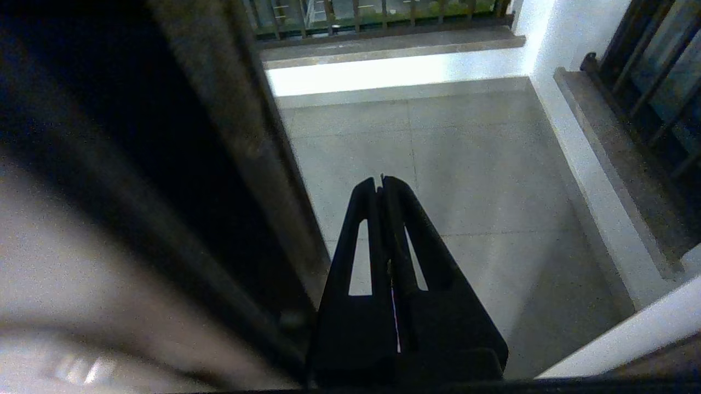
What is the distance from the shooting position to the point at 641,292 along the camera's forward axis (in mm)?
1180

